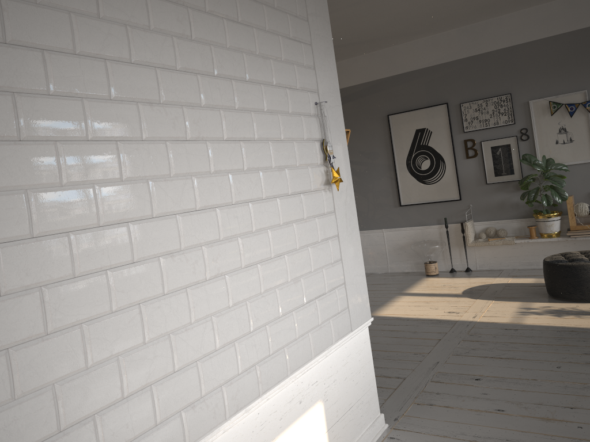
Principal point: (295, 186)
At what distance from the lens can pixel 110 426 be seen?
1.36 meters

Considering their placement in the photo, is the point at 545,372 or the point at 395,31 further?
the point at 395,31

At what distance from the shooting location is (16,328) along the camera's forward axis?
1.18 m

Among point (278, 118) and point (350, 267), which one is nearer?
point (278, 118)

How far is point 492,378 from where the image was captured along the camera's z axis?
316 cm

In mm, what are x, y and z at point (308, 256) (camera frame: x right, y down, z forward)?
(60, 313, 2271)

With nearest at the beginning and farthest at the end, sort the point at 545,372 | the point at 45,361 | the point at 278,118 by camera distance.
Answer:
the point at 45,361 < the point at 278,118 < the point at 545,372

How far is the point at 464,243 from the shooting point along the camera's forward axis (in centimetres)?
631

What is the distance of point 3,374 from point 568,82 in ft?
19.9

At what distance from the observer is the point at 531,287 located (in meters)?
5.18

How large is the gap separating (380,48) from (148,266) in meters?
5.81

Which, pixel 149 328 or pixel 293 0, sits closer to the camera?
pixel 149 328

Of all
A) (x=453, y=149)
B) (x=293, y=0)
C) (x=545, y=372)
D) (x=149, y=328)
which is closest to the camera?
(x=149, y=328)

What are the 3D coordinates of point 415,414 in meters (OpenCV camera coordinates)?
(0.67, 1.27, 2.84)

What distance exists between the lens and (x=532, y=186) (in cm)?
595

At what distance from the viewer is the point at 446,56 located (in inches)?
251

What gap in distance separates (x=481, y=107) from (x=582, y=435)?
174 inches

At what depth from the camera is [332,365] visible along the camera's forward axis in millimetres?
2384

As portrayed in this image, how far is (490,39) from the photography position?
19.9ft

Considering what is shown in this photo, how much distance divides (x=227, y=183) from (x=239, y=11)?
721mm

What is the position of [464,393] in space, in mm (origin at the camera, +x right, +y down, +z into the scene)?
(1000, 1226, 3004)

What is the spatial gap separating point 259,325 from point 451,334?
265 centimetres

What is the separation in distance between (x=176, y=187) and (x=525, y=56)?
17.8 ft
